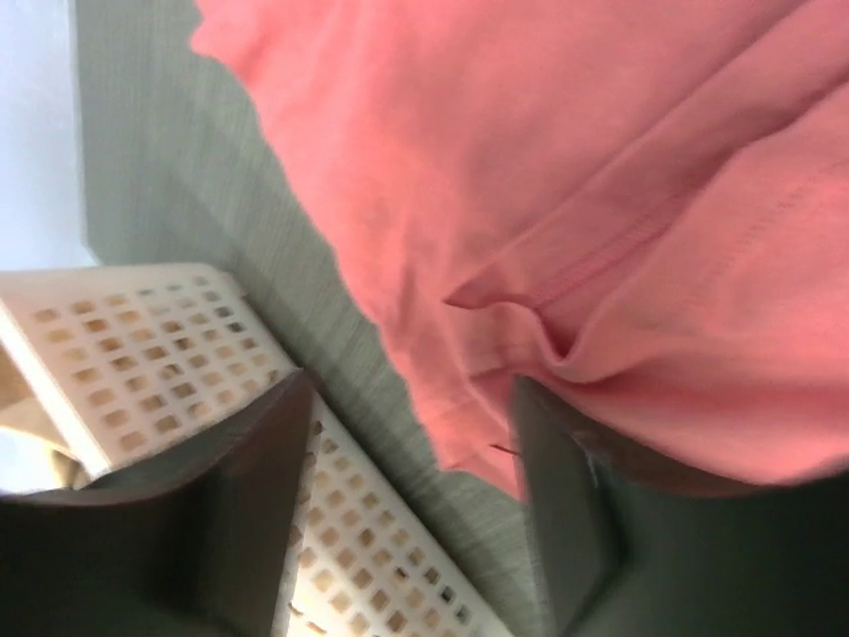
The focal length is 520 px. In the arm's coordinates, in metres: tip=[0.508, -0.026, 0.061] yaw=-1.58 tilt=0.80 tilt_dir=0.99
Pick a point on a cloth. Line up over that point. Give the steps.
Cloth: at (585, 198)
Spot straight below the gripper: (481, 341)
Error right in the picture ~ 0.027 m
Error up in the picture ~ 0.050 m
Picture right, in the arm's axes = (cos(yaw), sin(yaw)) = (cos(-1.58), sin(-1.58)) = (-0.009, -1.000)
Picture up, in the arm's axes = (-sin(yaw), cos(yaw)) = (1.000, -0.009)
Move = error right * picture right + error up * picture up = 0.027 * (-0.009, -1.000) + 0.050 * (1.000, -0.009) = (0.050, -0.027) m
Goal = tip + move = (0.508, -0.026) + (0.050, -0.027) = (0.558, -0.053) m
Length of the move = sqrt(0.050**2 + (-0.027)**2) = 0.057 m
Lined up to begin with (within 0.02 m)? 0.057 >= 0.02, so no
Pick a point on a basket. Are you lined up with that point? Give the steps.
Basket: at (137, 357)
Spot straight below the gripper: (481, 341)
Error right in the picture ~ -0.126 m
Error up in the picture ~ -0.027 m
Picture right, in the arm's axes = (cos(yaw), sin(yaw)) = (cos(-1.58), sin(-1.58)) = (-0.009, -1.000)
Picture up, in the arm's axes = (-sin(yaw), cos(yaw)) = (1.000, -0.009)
Move = error right * picture right + error up * picture up = -0.126 * (-0.009, -1.000) + (-0.027) * (1.000, -0.009) = (-0.026, 0.126) m
Goal = tip + move = (0.508, -0.026) + (-0.026, 0.126) = (0.482, 0.100) m
Length of the move = sqrt((-0.026)**2 + 0.126**2) = 0.129 m
Lined up (within 0.02 m)? 0.129 >= 0.02, so no
